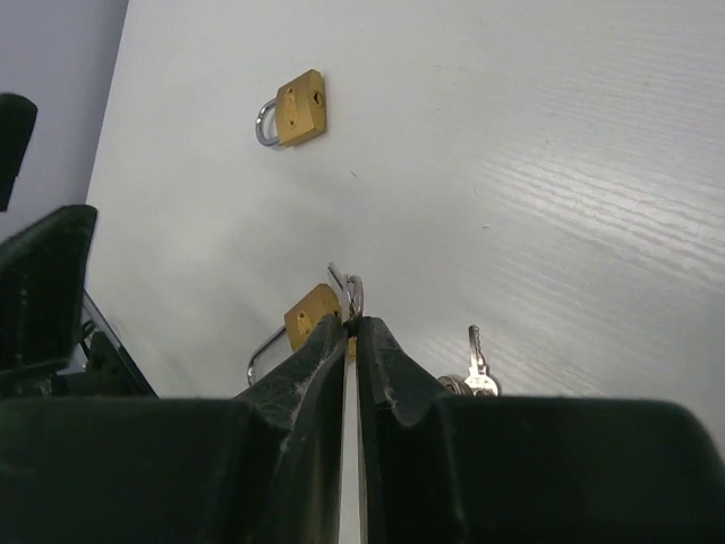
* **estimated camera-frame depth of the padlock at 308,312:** 31.1 cm
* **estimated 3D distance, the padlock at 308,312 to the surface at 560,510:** 28.7 cm
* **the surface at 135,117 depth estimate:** 55.2 cm
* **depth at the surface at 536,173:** 22.9 cm
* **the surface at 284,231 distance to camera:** 35.4 cm
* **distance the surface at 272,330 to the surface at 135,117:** 37.3 cm
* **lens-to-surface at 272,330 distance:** 35.8 cm
